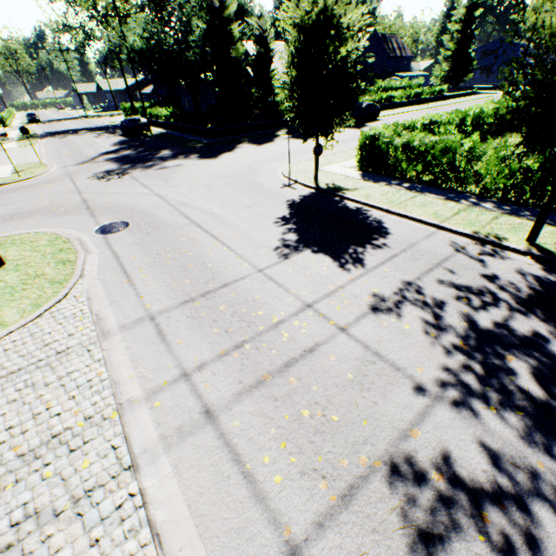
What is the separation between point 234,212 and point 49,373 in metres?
7.31

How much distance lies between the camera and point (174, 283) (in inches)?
266

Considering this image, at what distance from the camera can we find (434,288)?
19.9 feet

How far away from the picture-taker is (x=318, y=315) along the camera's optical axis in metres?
5.56

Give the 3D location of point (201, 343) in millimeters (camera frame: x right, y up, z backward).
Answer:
(-1413, -1205, -5109)

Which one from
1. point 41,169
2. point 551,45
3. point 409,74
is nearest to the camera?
point 551,45

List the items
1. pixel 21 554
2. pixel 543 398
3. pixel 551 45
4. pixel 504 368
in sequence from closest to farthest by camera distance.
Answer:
pixel 21 554, pixel 543 398, pixel 504 368, pixel 551 45

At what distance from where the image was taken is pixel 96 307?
6.15m

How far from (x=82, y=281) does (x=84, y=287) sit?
336 millimetres

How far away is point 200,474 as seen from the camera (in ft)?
11.1

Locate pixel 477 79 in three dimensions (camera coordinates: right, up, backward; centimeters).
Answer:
(5240, 5217, -7306)

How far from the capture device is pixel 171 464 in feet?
11.5

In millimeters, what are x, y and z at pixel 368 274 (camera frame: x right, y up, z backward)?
(2172, 94, -6652)

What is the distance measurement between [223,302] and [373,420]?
3.63 metres

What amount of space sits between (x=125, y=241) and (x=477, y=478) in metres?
9.73

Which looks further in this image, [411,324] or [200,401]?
[411,324]

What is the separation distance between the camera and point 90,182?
1501cm

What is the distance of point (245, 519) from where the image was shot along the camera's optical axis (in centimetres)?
301

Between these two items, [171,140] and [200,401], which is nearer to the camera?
[200,401]

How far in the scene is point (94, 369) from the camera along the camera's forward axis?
474 centimetres

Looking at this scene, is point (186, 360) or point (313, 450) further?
point (186, 360)

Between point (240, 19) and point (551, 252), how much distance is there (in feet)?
105

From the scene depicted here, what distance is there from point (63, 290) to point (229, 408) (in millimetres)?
5328
